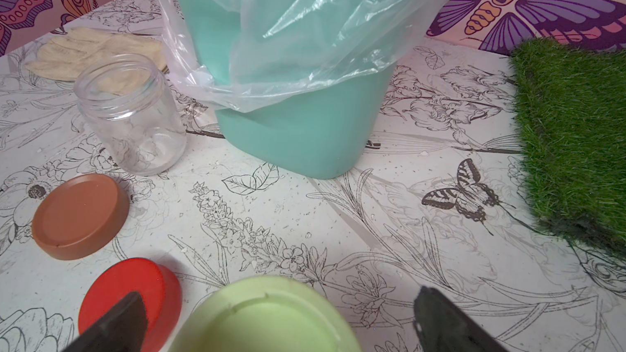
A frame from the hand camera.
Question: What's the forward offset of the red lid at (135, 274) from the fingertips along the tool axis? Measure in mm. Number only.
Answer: 97

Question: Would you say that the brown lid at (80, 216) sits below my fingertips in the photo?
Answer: no

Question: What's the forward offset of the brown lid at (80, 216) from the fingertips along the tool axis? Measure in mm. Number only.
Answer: 153

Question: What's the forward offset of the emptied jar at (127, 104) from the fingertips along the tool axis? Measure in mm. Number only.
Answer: 180

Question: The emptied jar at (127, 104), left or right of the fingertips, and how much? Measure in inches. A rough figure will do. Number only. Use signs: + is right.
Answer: -6

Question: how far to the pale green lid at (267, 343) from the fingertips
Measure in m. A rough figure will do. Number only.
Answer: 0.03

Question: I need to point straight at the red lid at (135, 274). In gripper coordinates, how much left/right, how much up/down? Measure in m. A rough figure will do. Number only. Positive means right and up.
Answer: -0.12, -0.10

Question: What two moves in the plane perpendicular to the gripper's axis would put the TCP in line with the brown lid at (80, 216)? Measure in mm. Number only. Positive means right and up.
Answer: -199, -90

